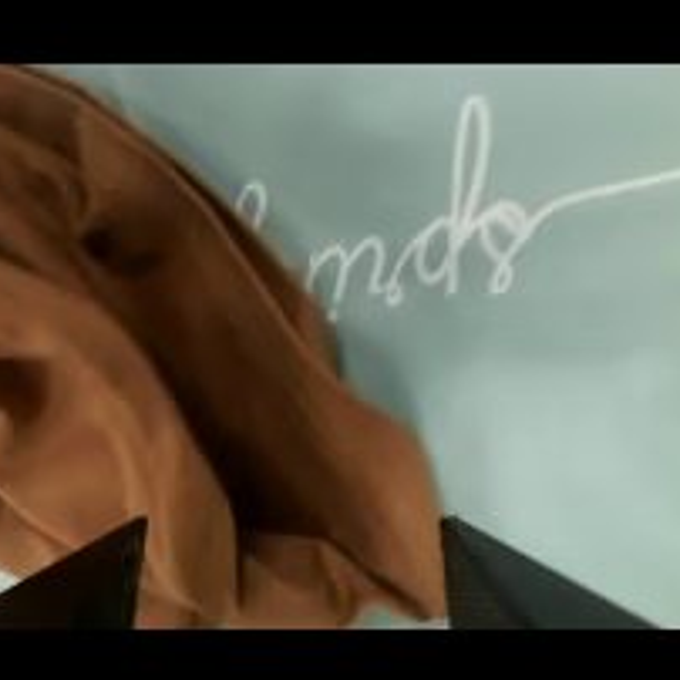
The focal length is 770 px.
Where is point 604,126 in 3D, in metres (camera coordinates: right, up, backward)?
(0.056, 0.045, -0.172)

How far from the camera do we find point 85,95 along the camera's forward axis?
9.15 inches

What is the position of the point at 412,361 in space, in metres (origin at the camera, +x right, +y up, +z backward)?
(0.020, -0.006, -0.215)

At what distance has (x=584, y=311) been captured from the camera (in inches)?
7.38

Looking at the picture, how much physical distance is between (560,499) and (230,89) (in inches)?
5.59

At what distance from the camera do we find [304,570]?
0.761 ft

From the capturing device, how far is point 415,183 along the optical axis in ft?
0.645

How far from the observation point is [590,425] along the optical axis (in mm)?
197

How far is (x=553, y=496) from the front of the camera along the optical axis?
8.22 inches

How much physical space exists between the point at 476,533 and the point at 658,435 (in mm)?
50

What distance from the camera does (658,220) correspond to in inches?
6.82

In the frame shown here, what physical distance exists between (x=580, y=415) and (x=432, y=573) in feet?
0.219

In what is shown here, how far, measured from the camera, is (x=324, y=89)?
7.85 inches

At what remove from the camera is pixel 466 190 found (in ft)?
0.627

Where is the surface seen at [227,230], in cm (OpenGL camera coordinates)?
(-3.2, 3.1, -22.2)

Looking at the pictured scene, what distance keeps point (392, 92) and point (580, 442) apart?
0.099m

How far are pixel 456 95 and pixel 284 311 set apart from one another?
0.074 meters

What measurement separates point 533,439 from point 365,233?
7.0cm
